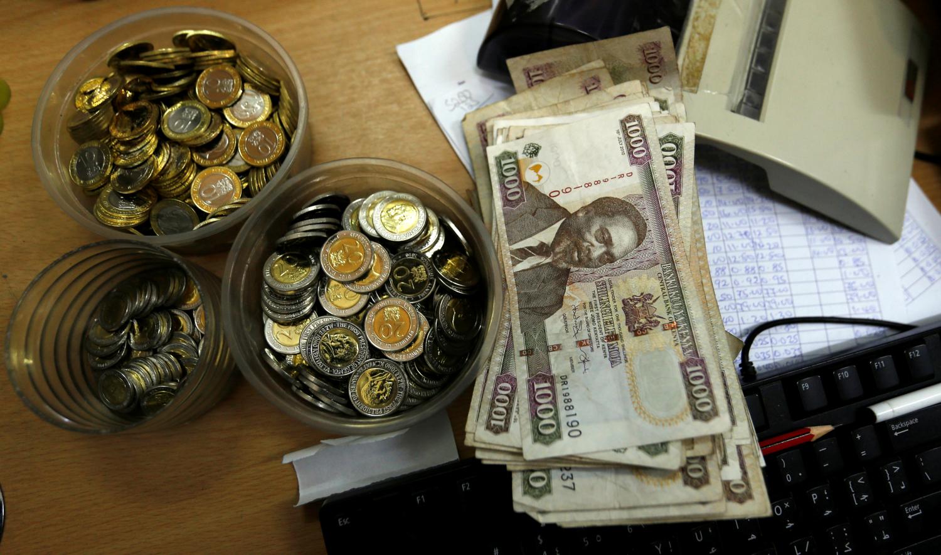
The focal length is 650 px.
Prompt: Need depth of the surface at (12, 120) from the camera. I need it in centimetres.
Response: Estimated at 31.9 cm.

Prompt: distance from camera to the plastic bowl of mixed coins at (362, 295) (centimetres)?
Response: The depth is 29.3 cm.

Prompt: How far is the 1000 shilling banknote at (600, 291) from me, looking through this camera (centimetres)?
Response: The 1000 shilling banknote at (600, 291) sits about 29.2 cm away.

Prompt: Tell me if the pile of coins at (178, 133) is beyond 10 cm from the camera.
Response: yes

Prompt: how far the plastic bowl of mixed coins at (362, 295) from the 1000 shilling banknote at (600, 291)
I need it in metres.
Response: Best guess: 0.107 m.

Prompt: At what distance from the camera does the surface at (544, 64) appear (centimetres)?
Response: Approximately 31.6 cm.

